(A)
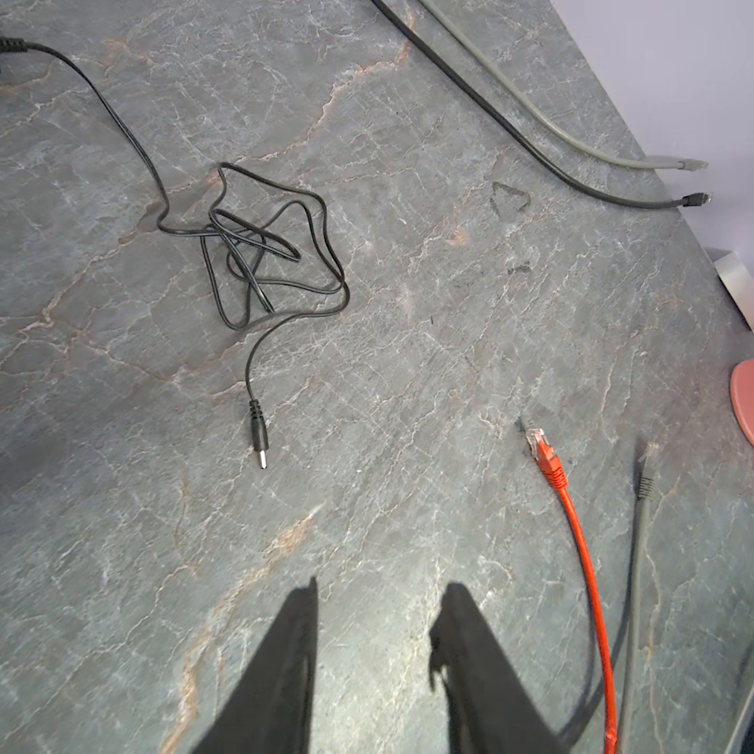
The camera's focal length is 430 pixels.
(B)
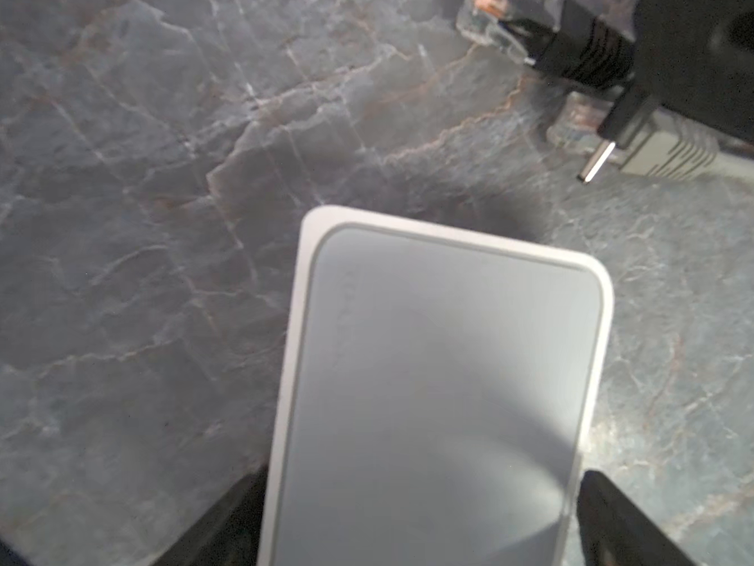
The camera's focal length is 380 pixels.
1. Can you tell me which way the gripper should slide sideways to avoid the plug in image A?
Right.
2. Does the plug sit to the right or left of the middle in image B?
Right.
